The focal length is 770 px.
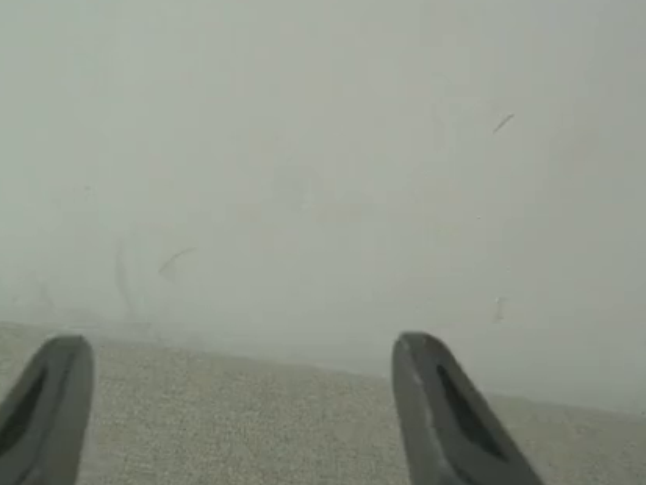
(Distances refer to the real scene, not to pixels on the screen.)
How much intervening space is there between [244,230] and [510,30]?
0.209 meters

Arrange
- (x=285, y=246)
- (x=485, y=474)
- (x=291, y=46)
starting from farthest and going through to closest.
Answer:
(x=285, y=246) > (x=291, y=46) > (x=485, y=474)

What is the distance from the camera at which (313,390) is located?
15.32 inches

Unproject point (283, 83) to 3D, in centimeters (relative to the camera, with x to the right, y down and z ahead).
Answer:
(-2.5, -9.8, 47.8)

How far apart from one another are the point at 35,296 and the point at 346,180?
242 millimetres

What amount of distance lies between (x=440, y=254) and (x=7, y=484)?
46.1cm

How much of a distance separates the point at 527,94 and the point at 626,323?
17.8 centimetres

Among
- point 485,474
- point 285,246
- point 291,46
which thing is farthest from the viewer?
point 285,246

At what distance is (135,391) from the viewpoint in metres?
0.357

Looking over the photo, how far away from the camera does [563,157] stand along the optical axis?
491mm

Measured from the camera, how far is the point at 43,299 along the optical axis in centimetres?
54.8

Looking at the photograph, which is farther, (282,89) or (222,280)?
(222,280)

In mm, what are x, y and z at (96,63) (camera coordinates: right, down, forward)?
(-143, -112, 475)

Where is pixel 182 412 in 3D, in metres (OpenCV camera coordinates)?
(-0.065, 0.078, 0.347)

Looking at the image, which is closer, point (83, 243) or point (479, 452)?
point (479, 452)

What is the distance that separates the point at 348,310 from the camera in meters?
0.542

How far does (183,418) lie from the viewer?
34.1 centimetres

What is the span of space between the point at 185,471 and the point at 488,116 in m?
0.291

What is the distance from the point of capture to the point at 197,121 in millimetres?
489

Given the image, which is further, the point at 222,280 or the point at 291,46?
the point at 222,280

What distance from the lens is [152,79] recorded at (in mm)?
478

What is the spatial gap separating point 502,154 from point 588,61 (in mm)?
73

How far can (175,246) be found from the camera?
20.70 inches
